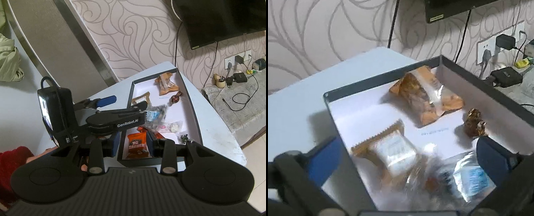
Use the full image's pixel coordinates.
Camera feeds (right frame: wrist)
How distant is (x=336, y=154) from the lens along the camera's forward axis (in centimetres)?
13.1

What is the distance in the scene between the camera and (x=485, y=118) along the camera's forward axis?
0.301 m

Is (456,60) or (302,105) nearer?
(302,105)

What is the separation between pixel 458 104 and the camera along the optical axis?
1.047ft

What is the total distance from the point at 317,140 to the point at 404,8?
0.457 metres

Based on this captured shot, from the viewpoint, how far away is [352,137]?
30.2 cm

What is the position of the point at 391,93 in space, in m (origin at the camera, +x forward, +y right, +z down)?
(0.350, -0.012, -0.020)

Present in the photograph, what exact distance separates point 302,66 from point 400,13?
0.920 feet

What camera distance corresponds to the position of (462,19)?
783 millimetres

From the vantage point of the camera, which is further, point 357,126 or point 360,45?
point 360,45

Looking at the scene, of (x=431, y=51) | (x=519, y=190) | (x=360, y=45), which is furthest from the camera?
(x=431, y=51)

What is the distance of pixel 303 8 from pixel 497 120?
0.435 m

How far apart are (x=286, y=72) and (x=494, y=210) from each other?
556 millimetres

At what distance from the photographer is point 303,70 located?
0.556 metres

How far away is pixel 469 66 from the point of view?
91.6 centimetres

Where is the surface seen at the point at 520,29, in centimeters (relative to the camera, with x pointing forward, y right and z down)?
(103.4, 53.3, -33.7)

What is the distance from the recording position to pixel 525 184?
7.5 centimetres

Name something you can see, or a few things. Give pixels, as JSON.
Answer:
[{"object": "pale blue label", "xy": [470, 177]}]
